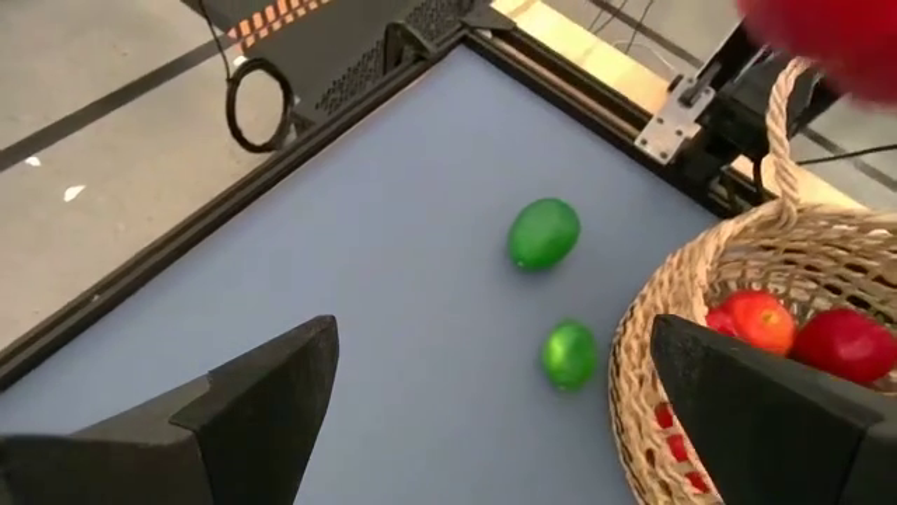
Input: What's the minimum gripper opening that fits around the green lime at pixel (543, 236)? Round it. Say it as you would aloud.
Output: Eight centimetres.
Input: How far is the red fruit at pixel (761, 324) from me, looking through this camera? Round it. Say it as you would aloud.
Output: Forty-two centimetres.
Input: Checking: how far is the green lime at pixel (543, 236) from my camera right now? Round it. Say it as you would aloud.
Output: Forty-six centimetres.
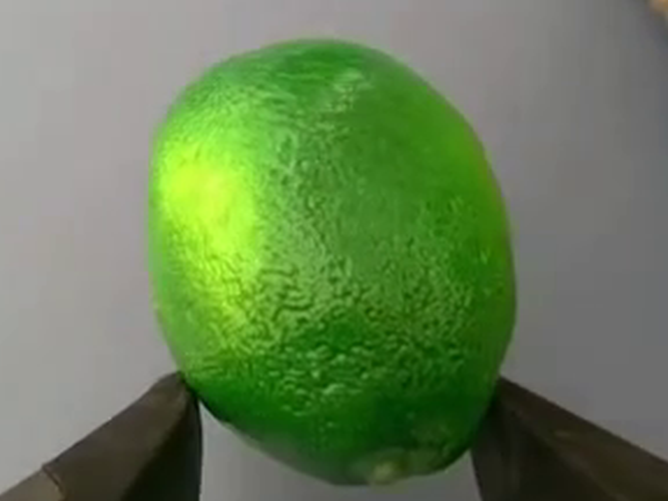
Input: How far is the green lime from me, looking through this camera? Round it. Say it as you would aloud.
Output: Eight centimetres.
